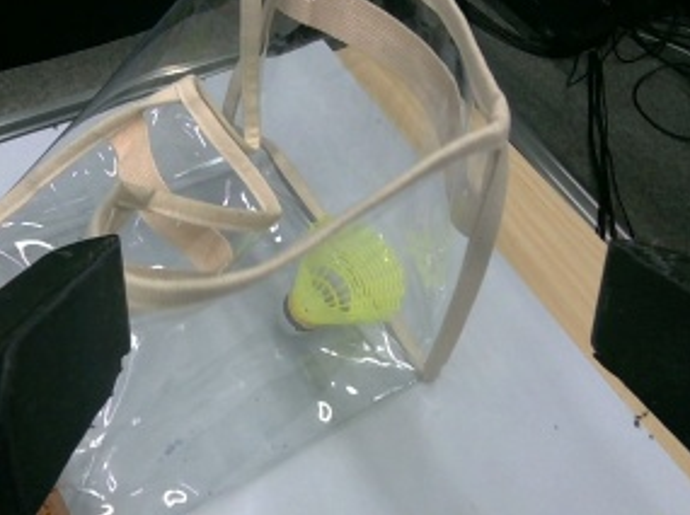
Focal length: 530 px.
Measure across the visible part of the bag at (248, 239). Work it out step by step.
Actual size ≈ 25.2 cm
Edges: (96, 97), (407, 388)
Size in pixels = √((407 − 96)² + (388 − 97)²) = 426 px
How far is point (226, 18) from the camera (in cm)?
29.0
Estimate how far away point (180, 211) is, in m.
0.235
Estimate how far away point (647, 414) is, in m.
0.327
